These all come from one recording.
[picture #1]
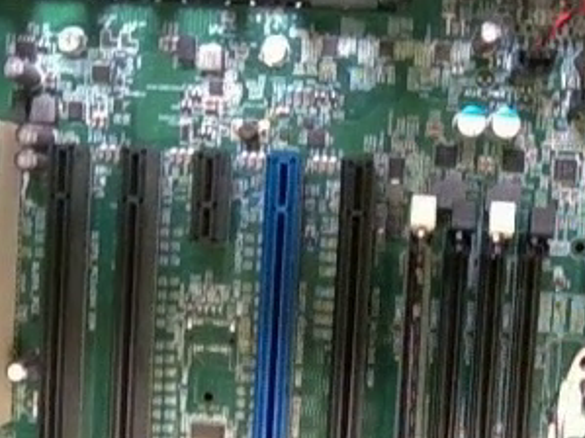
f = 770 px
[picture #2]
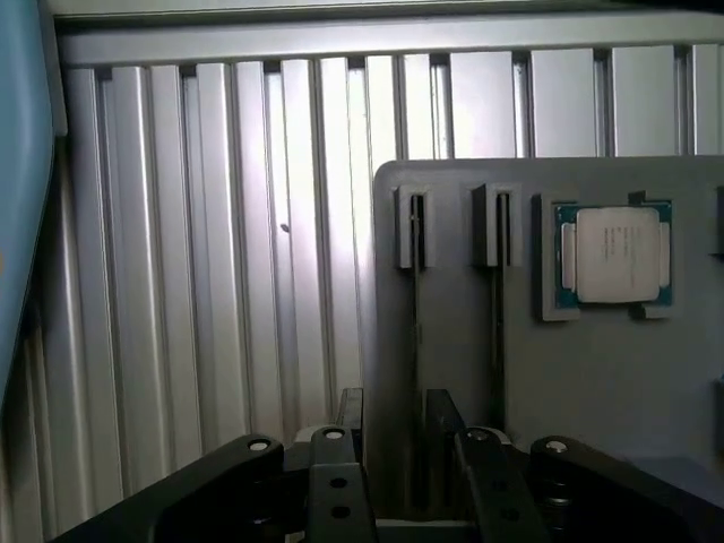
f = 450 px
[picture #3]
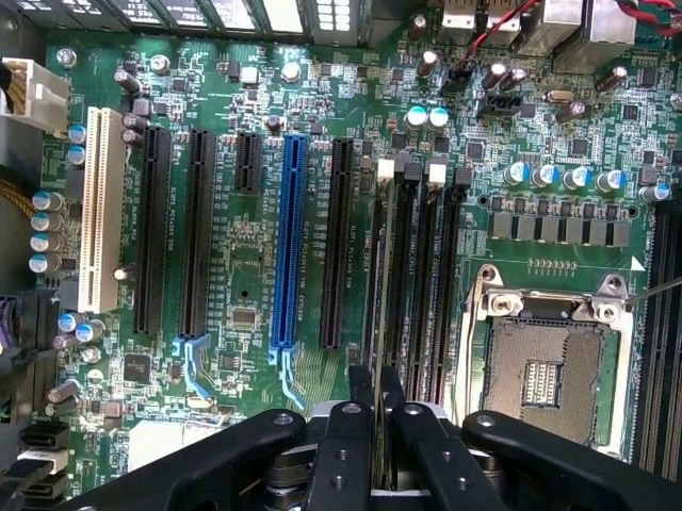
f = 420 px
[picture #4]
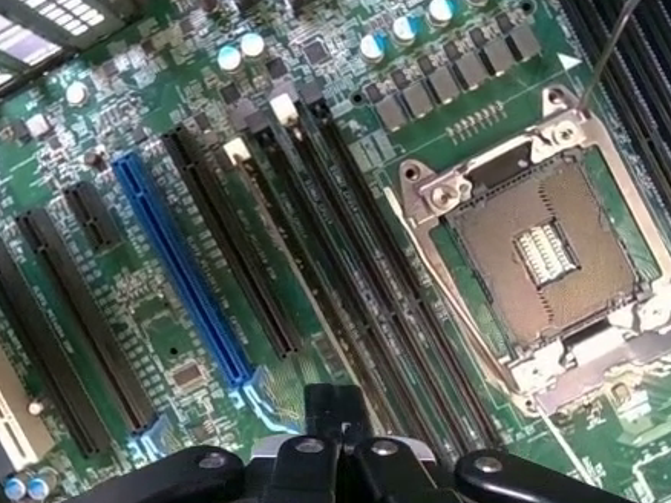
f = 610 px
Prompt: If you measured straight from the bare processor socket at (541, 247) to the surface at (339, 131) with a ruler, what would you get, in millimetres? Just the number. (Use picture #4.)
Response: 82

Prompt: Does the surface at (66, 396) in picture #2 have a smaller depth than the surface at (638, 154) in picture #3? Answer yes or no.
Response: No.

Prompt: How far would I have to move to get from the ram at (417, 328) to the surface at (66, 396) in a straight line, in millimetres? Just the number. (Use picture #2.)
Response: 174

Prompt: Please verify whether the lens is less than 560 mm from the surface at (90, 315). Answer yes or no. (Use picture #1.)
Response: Yes.

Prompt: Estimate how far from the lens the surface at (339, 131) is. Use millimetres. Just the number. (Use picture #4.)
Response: 209

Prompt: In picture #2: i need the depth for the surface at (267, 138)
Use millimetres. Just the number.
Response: 214

